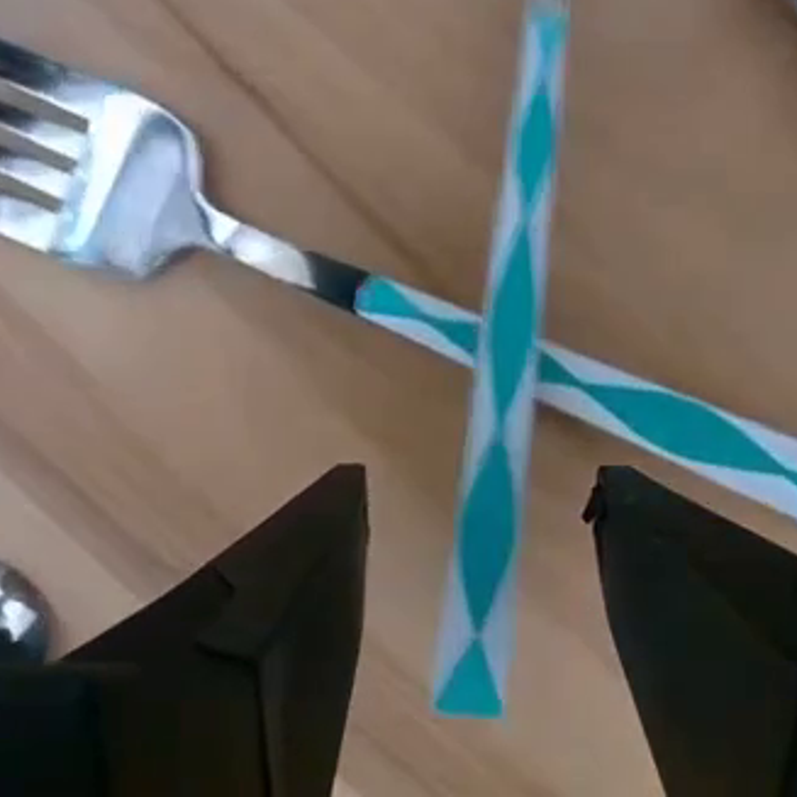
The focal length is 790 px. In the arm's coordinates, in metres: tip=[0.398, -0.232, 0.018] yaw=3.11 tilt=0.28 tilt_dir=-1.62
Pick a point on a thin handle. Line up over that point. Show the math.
Thin handle: at (493, 442)
Going straight down, the gripper lands at: (490, 496)
Offset right in the picture: about 0.001 m
Offset up in the picture: about 0.008 m
Picture right, in the arm's axes = (cos(yaw), sin(yaw)) = (cos(3.11), sin(3.11)) = (-1.000, 0.032)
Picture up, in the arm's axes = (-sin(yaw), cos(yaw)) = (-0.032, -1.000)
Move = offset right * picture right + offset up * picture up = 0.001 * (-1.000, 0.032) + 0.008 * (-0.032, -1.000) = (-0.001, -0.008) m
Target = tip + move = (0.398, -0.232) + (-0.001, -0.008) = (0.397, -0.240) m
Length of the move = sqrt((-0.001)^2 + (-0.008)^2) = 0.008 m
Lined up already (within 0.02 m)? 0.008 < 0.02, so yes
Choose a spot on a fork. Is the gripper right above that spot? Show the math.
Fork: at (101, 164)
Going straight down, the gripper lands at: (490, 496)
Offset right in the picture: about -0.057 m
Offset up in the picture: about 0.048 m
Picture right, in the arm's axes = (cos(yaw), sin(yaw)) = (cos(3.11), sin(3.11)) = (-1.000, 0.032)
Picture up, in the arm's axes = (-sin(yaw), cos(yaw)) = (-0.032, -1.000)
Move = offset right * picture right + offset up * picture up = -0.057 * (-1.000, 0.032) + 0.048 * (-0.032, -1.000) = (0.055, -0.050) m
Target = tip + move = (0.398, -0.232) + (0.055, -0.050) = (0.453, -0.282) m
Length of the move = sqrt(0.055^2 + (-0.050)^2) = 0.074 m
Lined up (within 0.02 m)? 0.074 >= 0.02, so no
